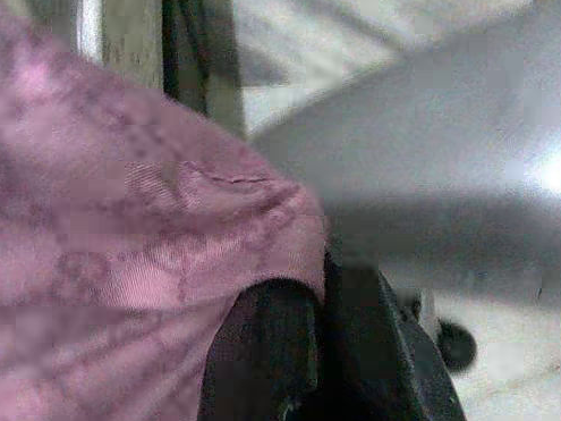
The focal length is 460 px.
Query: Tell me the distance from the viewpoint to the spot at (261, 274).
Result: 76 mm
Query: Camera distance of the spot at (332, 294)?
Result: 74 mm
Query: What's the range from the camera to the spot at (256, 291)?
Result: 72 mm
